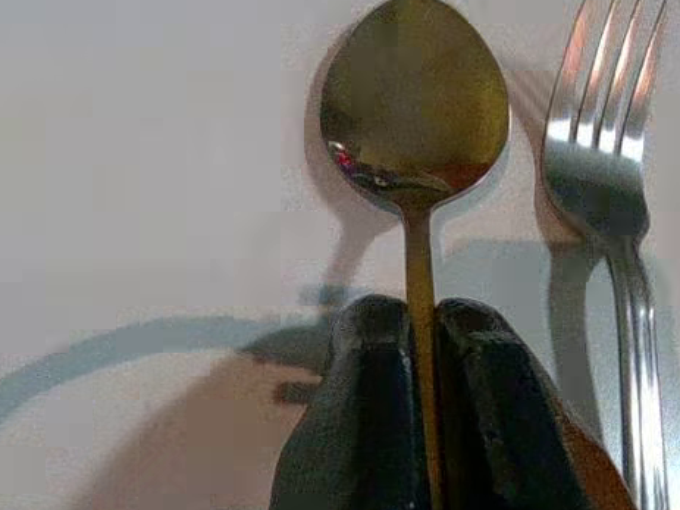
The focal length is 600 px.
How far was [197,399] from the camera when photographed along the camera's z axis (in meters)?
0.104

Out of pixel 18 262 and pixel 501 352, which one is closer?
pixel 501 352

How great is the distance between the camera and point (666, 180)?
125mm

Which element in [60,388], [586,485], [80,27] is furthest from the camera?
[80,27]

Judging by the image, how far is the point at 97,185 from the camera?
0.117 metres

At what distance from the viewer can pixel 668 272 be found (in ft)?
0.385

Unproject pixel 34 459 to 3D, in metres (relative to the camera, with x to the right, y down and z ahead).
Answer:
(-0.049, 0.033, 0.098)

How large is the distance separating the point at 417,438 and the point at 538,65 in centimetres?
10.0

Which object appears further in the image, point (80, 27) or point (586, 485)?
point (80, 27)

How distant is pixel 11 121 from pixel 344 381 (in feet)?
0.287

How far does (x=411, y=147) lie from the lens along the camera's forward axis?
123 millimetres

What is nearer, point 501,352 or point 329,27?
point 501,352

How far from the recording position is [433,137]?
12.3cm

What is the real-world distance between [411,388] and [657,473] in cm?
6.0

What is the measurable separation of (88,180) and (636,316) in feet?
0.351

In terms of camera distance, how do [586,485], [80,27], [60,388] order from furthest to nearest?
[80,27], [60,388], [586,485]

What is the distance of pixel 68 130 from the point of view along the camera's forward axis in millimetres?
120

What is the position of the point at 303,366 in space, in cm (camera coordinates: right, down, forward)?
(-0.6, 2.0, 10.8)

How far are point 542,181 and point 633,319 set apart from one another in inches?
1.33

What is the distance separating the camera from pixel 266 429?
103 mm

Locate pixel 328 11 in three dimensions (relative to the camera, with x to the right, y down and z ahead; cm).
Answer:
(-0.2, -5.2, 13.1)

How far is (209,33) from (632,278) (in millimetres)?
99

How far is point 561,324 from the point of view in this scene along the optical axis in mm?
115
